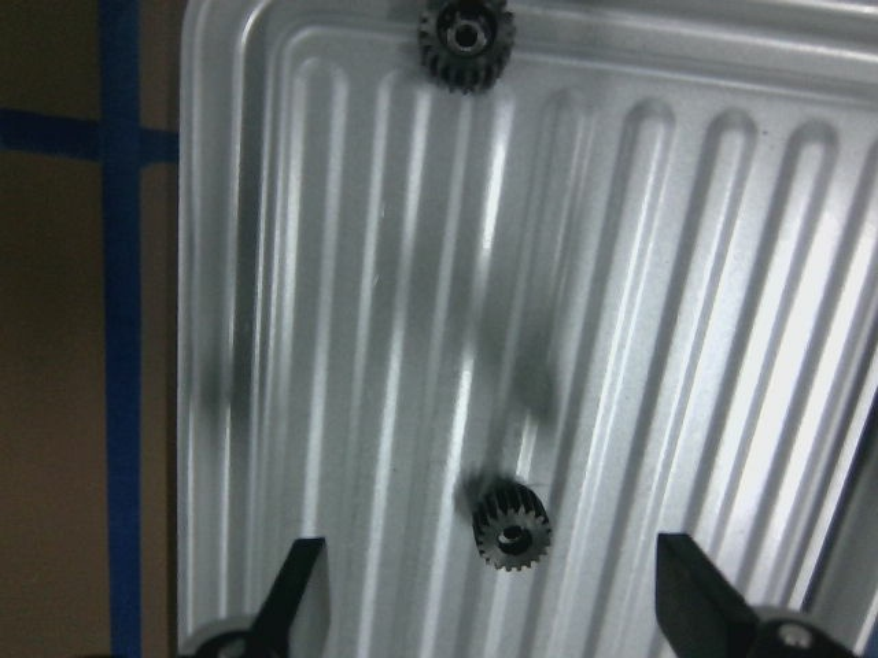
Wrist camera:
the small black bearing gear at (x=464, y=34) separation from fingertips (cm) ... 12
